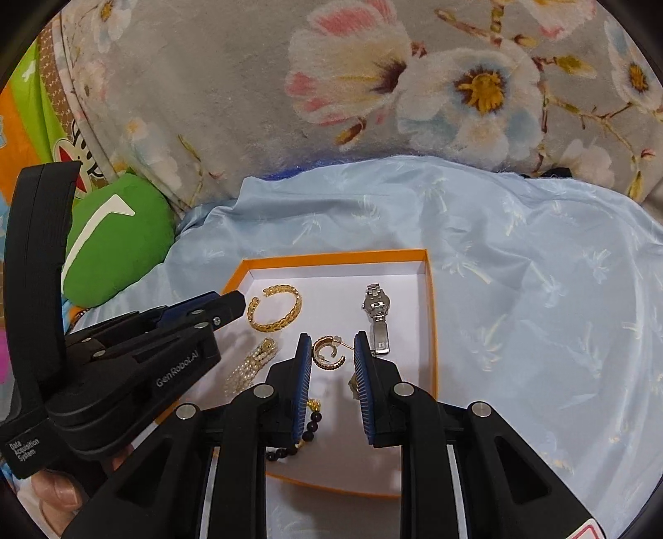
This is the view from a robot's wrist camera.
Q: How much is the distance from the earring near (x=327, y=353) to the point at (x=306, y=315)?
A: 5.0cm
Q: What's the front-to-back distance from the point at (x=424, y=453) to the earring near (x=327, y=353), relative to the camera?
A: 15.9cm
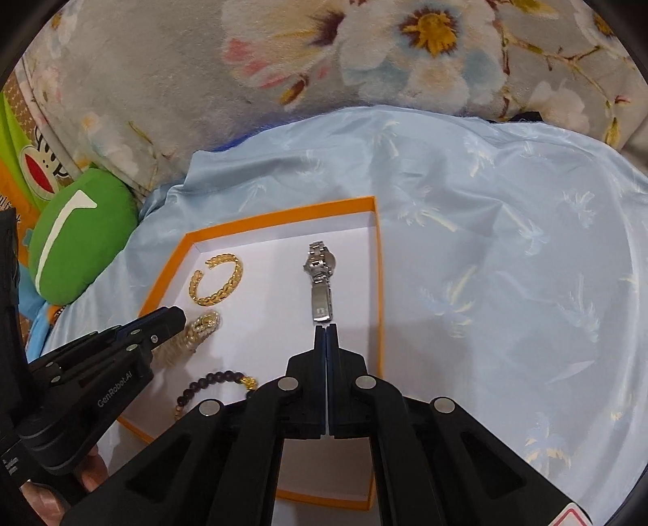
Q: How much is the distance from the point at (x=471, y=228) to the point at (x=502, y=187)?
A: 6.0cm
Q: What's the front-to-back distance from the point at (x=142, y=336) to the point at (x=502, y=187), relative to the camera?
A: 5.9cm
